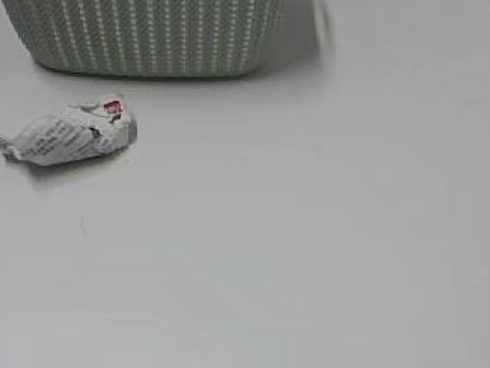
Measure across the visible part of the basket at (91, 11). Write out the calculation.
Actual size ≈ 17.5 cm
Opposite edges: (8, 13), (281, 13)
Size in pixels = 281 - 8 = 273 px
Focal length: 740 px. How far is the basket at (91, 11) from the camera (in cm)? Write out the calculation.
Depth = focal length × actual size / size in pixels = 740 × 17.5 / 273 = 47.4 cm
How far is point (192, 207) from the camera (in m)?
0.44
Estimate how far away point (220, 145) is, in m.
0.48
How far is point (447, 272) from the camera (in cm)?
42.1
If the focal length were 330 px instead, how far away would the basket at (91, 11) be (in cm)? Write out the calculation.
Depth = focal length × actual size / size in pixels = 330 × 17.5 / 273 = 21.2 cm
